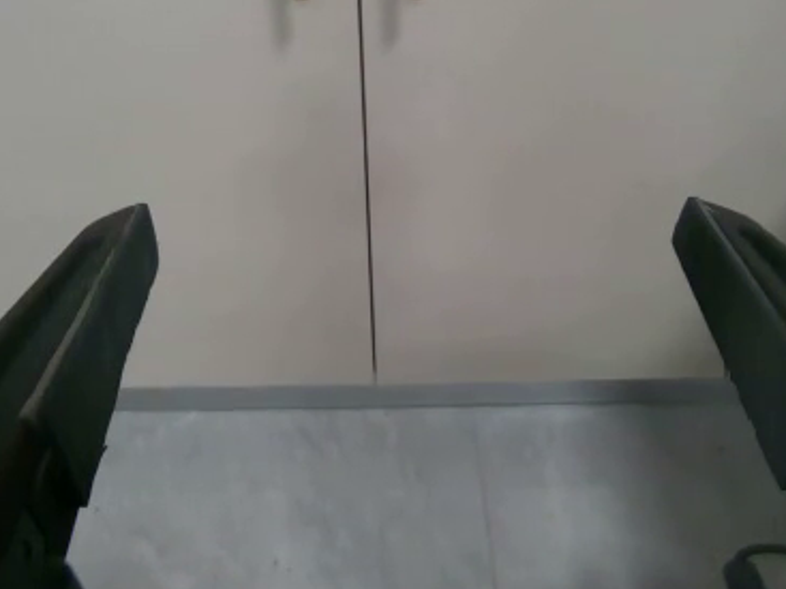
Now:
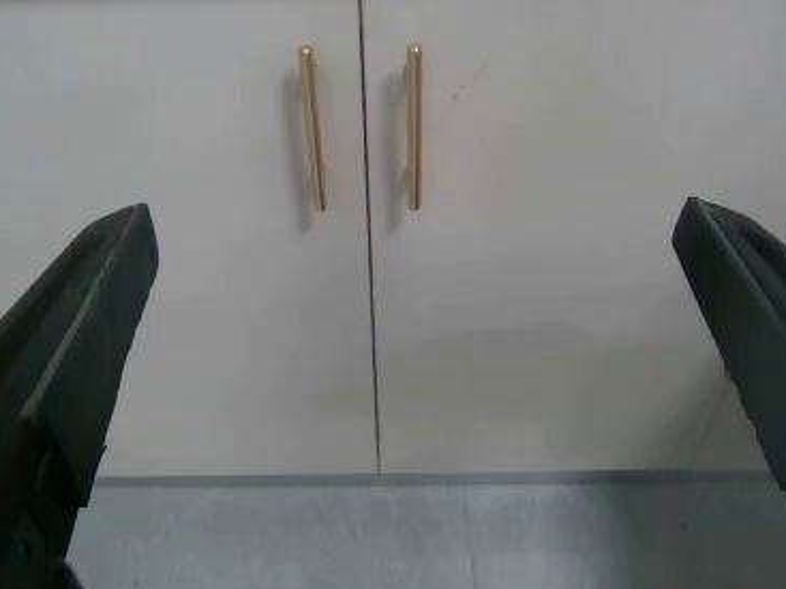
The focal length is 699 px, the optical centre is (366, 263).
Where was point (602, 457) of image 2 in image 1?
[631, 360]
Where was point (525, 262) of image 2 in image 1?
[549, 88]
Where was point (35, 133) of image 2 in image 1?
out of view
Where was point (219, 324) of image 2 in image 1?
[185, 177]
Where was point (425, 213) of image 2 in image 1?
[429, 5]
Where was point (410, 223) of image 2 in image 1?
[411, 27]
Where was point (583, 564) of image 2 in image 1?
[608, 488]
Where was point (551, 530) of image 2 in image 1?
[570, 452]
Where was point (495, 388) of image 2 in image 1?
[510, 267]
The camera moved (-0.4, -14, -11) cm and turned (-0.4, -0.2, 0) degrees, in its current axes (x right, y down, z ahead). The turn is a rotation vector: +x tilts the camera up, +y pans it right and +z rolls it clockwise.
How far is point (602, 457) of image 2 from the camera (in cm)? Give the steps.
In image 1: (631, 360)
Lens distortion: small
With the camera's turn undone = (631, 360) rotated by (0.4, 0.2, 0) degrees = (634, 355)
Parallax in y = 355 - 457 = -102 px
Pixels from centre = 355 - 263 = 92 px
Depth = (focal length * move down - pixels from centre * move ahead) / parallax = (699 * (-14) - 92 * (-11)) / (-102) = (-9786 - (-1012)) / (-102) = -8774 / (-102) = 86.0 cm
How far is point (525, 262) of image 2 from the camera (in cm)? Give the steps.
In image 1: (549, 88)
Lens distortion: small
With the camera's turn undone = (549, 88) rotated by (0.4, 0.2, 0) degrees = (552, 83)
Parallax in y = 83 - 262 = -179 px
Pixels from centre = 83 - 263 = -180 px
Depth = (focal length * move down - pixels from centre * move ahead) / parallax = (699 * (-14) - (-180) * (-11)) / (-179) = (-9786 - 1980) / (-179) = -11766 / (-179) = 65.7 cm
